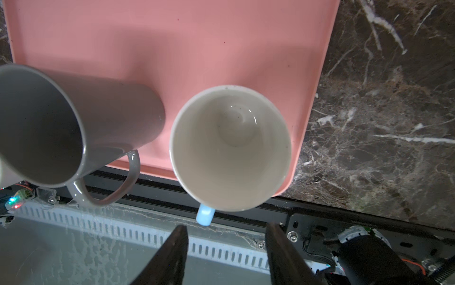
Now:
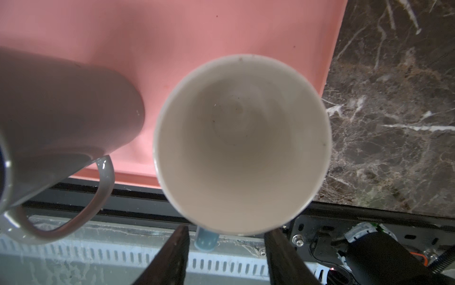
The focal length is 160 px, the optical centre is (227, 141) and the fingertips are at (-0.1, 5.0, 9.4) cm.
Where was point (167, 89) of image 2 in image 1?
[183, 101]
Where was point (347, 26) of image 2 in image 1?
[336, 48]
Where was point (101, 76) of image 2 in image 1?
[135, 90]
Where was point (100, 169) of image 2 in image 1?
[130, 160]
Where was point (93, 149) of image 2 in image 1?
[125, 145]
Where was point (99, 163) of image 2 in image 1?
[129, 155]
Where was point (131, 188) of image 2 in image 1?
[152, 179]
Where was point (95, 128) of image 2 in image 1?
[131, 128]
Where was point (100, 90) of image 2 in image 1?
[134, 100]
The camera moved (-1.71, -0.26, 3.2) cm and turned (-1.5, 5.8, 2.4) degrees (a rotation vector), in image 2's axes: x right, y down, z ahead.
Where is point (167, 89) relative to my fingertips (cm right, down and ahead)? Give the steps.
Same point in image 1: (183, 101)
Lens distortion: small
Corrected for the turn = (183, 101) rotated by (1.5, -5.8, -2.4) degrees = (163, 97)
Shift in y = 97 - 89 = 8 px, too small to triangulate
Depth by eye ≈ 16.5 cm
Right of the camera ≈ -6.2 cm
Down from the camera ≈ -5.0 cm
Offset = (right, down, depth) - fingertips = (-6.2, -5.0, 16.5) - (-0.1, 5.0, 9.4) = (-6.1, -10.0, 7.1) cm
Between the fingers? no
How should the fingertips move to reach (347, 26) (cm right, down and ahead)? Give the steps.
Same point in image 1: (336, 48)
Lens distortion: small
Corrected for the turn = (336, 48) rotated by (1.5, -5.8, -2.4) degrees = (311, 44)
Shift in x = 311 - 347 = -36 px
Pixels from centre = 311 - 227 = 84 px
Depth = (focal length · move right - pixels from centre · move ahead) / shift = (160 · (-1.71) - 84 · 3.2) / (-36) = (-273.6 - 268.8) / (-36) = -542.4 / (-36) = 15.1 cm
Right of the camera ≈ 11.4 cm
Down from the camera ≈ -10.2 cm
Offset = (right, down, depth) - fingertips = (11.4, -10.2, 15.1) - (-0.1, 5.0, 9.4) = (11.5, -15.2, 5.7) cm
Between the fingers? no
